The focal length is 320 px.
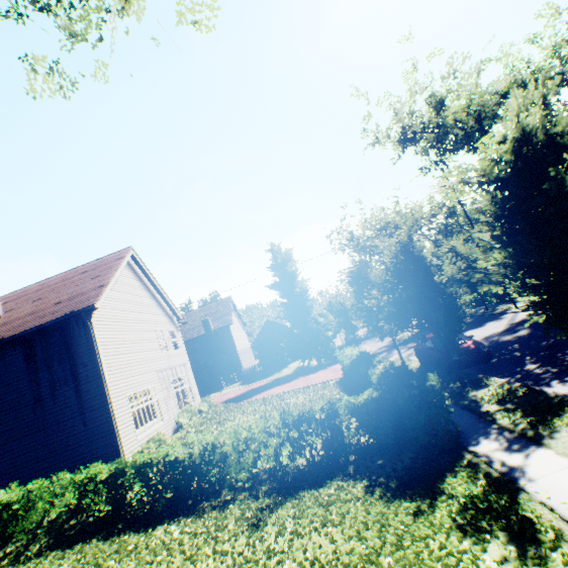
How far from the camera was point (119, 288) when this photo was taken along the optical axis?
17.8m

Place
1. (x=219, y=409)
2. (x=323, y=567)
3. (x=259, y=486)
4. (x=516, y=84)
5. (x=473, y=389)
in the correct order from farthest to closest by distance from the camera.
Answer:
(x=516, y=84)
(x=219, y=409)
(x=473, y=389)
(x=259, y=486)
(x=323, y=567)

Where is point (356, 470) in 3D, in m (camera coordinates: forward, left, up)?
(8.59, -1.85, -4.76)

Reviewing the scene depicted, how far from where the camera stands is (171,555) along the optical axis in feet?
22.6

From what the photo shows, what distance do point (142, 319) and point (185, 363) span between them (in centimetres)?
559

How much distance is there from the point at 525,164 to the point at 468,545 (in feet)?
20.4

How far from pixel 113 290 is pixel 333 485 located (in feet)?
47.2

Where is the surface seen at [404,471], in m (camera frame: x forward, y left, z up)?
(7.95, -2.85, -4.42)

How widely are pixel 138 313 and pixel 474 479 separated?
17455mm

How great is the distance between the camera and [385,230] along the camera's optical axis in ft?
132

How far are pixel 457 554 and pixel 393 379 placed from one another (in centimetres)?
521

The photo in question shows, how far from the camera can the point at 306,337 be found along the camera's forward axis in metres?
33.7

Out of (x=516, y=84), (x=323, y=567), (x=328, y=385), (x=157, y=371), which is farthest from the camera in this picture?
(x=516, y=84)

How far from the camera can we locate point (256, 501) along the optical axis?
8.16 meters

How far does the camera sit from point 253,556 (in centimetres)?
613

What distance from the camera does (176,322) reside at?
79.5 feet

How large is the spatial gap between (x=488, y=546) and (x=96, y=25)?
12212 millimetres

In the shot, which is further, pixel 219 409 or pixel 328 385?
pixel 328 385

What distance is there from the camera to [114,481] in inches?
377

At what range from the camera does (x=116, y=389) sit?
47.3 feet

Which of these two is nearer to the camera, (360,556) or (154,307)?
(360,556)

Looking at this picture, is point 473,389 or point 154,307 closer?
point 473,389

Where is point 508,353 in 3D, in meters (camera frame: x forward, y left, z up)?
(14.72, -9.97, -3.04)
